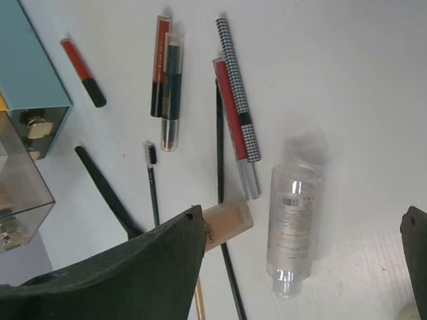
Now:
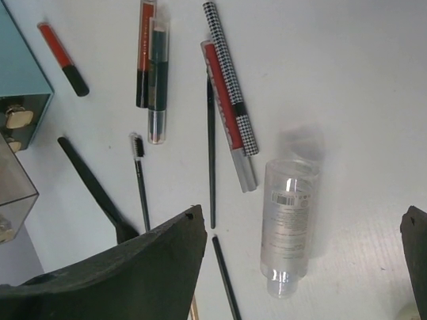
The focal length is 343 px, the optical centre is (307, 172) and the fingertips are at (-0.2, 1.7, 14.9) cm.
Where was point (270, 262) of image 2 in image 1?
[276, 262]
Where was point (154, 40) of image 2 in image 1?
[168, 54]
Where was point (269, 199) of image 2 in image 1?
[275, 201]
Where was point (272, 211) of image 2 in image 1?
[278, 212]
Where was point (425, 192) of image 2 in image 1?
[422, 194]
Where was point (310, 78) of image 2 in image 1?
[313, 87]
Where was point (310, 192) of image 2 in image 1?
[314, 194]
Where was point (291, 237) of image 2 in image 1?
[296, 237]
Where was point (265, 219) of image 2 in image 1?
[271, 221]
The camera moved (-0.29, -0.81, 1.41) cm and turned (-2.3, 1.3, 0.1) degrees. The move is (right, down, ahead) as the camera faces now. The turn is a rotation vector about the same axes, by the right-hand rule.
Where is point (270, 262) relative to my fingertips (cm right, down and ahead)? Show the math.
In image 1: (276, 262)
Lens distortion: small
With the camera's turn undone = (276, 262) rotated by (2.3, -1.3, -0.1) degrees = (269, 248)
Shift in y = 248 − 262 = -14 px
Pixels from centre = 248 − 172 = 76 px
Depth = (focal length × move down − pixels from centre × move ahead) ÷ shift = (343 × (-0.81) − 76 × 1.41) ÷ (-14) = (-277.83 − 107.16) ÷ (-14) = -384.99 ÷ (-14) = 27.5 cm
Right of the camera = (x − centre x) × depth ÷ focal length = (270 − 307) × 27.5 ÷ 343 = -3.0 cm
Down from the camera = (y − centre y) × depth ÷ focal length = (262 − 172) × 27.5 ÷ 343 = 7.2 cm
From the fingertips = (right, down, depth) − fingertips = (-3.0, 7.2, 27.5) − (-0.2, 1.7, 14.9) = (-2.8, 5.5, 12.6) cm
Would the fingertips close on that exact spot? no
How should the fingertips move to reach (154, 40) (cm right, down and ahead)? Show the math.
In image 1: (168, 54)
Lens distortion: small
With the camera's turn undone = (168, 54) rotated by (2.3, -1.3, -0.1) degrees = (156, 37)
Shift in y = 37 − 40 = -3 px, too small to triangulate
Estimated depth ≈ 31.0 cm
Right of the camera ≈ -14.0 cm
Down from the camera ≈ -12.1 cm
From the fingertips = (right, down, depth) − fingertips = (-14.0, -12.1, 31.0) − (-0.2, 1.7, 14.9) = (-13.8, -13.8, 16.1) cm
Would the fingertips close on that exact spot? no
